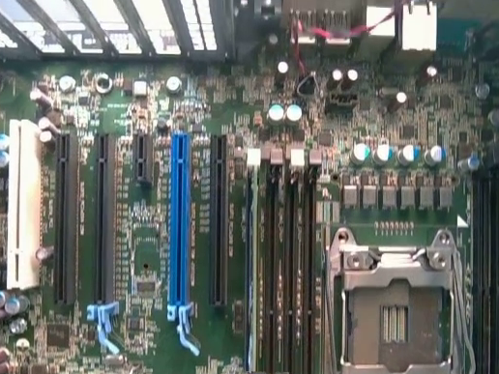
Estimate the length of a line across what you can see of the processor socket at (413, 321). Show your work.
True size ≈ 7.8 cm
Opposite edges: (324, 321), (466, 322)
Size in the image = √((466 − 324)² + (322 − 321)²) = 142 px
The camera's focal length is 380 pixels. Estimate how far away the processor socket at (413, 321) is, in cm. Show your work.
Distance from the camera = focal length × true size / size in the image = 380 × 7.8 / 142 = 20.9 cm
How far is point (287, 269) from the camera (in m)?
0.208
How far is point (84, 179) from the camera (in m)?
0.209
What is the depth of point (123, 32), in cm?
18.7
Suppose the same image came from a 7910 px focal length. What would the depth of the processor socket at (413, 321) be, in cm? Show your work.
Distance from the camera = focal length × true size / size in the image = 7910 × 7.8 / 142 = 434.5 cm
